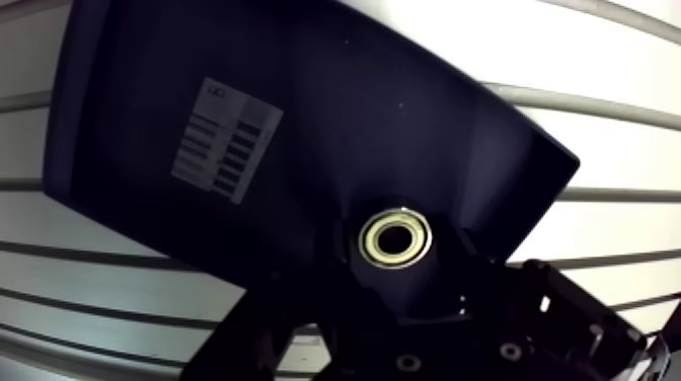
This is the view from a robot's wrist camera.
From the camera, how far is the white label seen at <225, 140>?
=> Approx. 16.2 centimeters.
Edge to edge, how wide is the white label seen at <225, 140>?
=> Approx. 3.6 centimeters.
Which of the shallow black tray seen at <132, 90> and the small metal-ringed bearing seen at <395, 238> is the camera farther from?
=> The small metal-ringed bearing.
